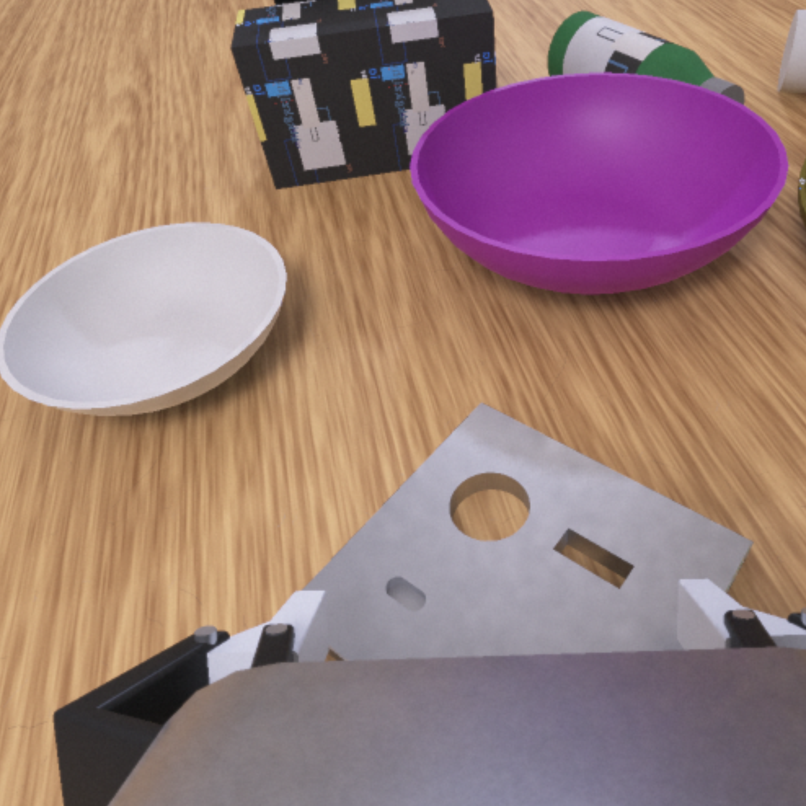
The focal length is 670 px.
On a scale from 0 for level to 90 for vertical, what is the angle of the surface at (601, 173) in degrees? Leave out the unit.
31
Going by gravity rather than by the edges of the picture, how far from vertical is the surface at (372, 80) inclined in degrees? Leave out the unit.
0
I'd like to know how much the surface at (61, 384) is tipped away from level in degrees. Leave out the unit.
45
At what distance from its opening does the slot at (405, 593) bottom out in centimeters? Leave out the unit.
0.4
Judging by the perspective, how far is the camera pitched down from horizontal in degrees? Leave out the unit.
47
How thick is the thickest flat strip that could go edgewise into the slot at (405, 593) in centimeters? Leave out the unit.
0.7
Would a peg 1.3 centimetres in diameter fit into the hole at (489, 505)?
Yep
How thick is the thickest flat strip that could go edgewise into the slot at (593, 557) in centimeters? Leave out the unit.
0.9
